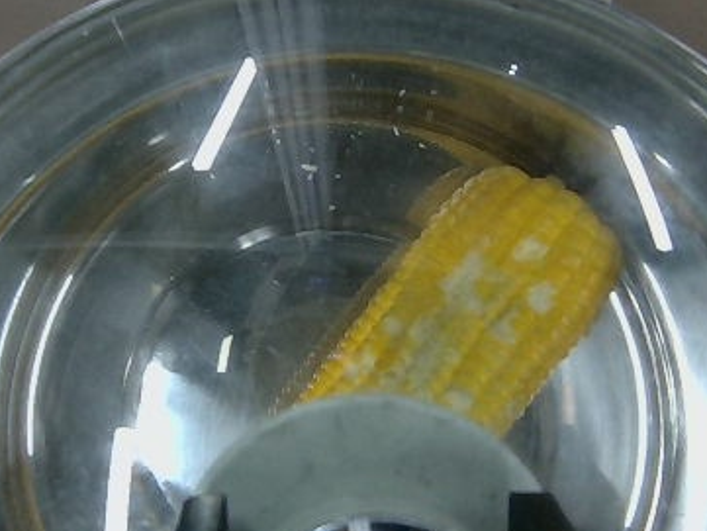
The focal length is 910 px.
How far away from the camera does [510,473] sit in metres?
0.167

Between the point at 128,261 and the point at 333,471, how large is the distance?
0.124m

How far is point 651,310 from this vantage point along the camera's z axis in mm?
255

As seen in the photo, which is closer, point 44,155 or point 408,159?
point 44,155

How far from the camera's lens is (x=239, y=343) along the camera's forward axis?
28.6 centimetres

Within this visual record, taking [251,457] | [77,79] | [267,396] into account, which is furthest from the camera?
[267,396]

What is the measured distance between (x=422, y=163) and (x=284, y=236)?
49 mm

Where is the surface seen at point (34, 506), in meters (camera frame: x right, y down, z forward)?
(-0.088, 0.067, 0.251)

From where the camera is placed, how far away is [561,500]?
28.5 centimetres

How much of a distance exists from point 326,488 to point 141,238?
12.4 cm

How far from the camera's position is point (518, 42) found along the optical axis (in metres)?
0.206

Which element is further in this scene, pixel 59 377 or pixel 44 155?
pixel 59 377

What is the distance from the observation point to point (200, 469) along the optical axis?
0.936 feet

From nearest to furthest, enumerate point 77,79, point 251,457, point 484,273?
point 251,457, point 77,79, point 484,273

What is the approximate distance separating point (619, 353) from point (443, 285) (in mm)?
66

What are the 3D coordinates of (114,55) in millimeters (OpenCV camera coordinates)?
(-53, -46, 196)

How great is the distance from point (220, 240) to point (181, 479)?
76 millimetres

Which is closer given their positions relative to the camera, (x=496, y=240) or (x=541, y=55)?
(x=541, y=55)

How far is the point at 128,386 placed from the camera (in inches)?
10.95

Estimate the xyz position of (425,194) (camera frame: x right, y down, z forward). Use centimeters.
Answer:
(2.1, -2.1, 27.0)

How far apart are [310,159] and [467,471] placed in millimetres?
120

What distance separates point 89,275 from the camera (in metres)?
0.255

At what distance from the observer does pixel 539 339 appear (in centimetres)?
23.5
